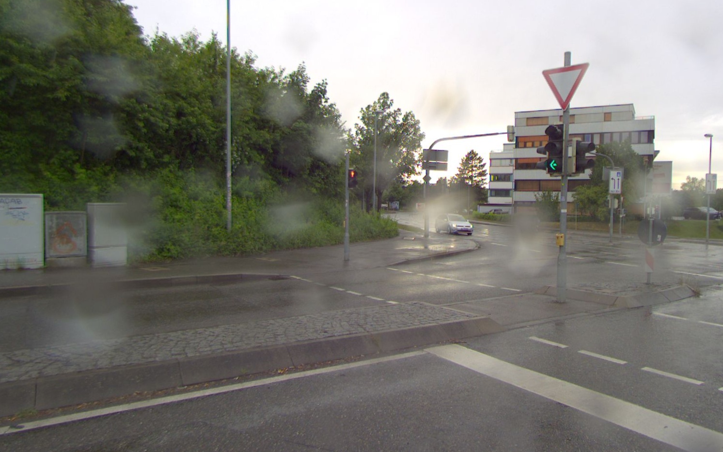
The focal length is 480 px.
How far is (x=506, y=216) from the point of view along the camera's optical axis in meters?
68.4

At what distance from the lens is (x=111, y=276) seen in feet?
31.3

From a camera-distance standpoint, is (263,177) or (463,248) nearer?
(463,248)

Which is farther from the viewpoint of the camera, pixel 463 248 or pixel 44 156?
pixel 463 248

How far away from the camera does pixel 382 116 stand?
4883cm

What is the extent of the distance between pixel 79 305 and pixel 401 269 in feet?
24.7

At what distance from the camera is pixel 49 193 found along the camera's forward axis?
42.6 ft

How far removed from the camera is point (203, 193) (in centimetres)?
1642

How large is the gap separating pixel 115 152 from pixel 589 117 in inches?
2569

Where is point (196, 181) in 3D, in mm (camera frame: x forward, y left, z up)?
(16233, 5460, 1421)

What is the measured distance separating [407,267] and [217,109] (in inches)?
412

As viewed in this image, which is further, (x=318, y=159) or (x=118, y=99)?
(x=318, y=159)

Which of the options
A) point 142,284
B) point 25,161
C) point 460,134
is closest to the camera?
point 142,284

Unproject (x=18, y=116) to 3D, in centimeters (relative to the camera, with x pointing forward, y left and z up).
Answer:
(1329, 916, 284)

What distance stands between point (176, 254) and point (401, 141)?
3851 cm

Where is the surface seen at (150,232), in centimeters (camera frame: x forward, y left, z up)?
(1293, 552, -15)

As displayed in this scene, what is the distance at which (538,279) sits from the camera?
35.9 ft

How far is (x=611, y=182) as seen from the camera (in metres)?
31.1

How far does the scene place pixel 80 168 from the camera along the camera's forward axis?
13.7 metres

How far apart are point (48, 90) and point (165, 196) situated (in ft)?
12.9

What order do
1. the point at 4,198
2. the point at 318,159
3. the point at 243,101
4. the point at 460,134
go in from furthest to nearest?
the point at 460,134 → the point at 318,159 → the point at 243,101 → the point at 4,198

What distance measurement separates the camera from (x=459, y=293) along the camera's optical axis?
28.9ft

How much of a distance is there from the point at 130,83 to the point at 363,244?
9316 millimetres
